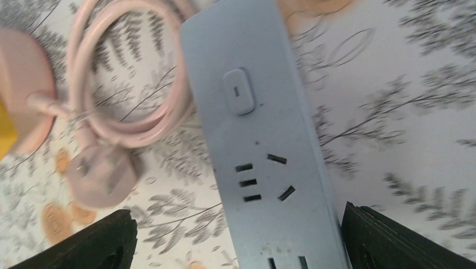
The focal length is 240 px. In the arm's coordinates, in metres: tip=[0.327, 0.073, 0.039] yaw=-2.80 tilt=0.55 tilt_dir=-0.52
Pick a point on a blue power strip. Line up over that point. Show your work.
Blue power strip: at (264, 140)
Where the gripper would land: (244, 221)
Offset right in the image: about 0.009 m
Offset up in the image: about 0.033 m
Image right, in the arm's axes = (cos(yaw), sin(yaw)) = (cos(-2.80), sin(-2.80)) = (-0.942, -0.335)
Image up, in the arm's axes = (-sin(yaw), cos(yaw)) = (0.335, -0.942)
Move = offset right * image right + offset up * image up = 0.009 * (-0.942, -0.335) + 0.033 * (0.335, -0.942) = (0.003, -0.034) m
New position = tip + move = (0.327, 0.073) + (0.003, -0.034) = (0.330, 0.039) m
Distance to move = sqrt(0.003^2 + (-0.034)^2) = 0.034 m
Lined up to begin with (within 0.02 m)? 0.034 >= 0.02, so no
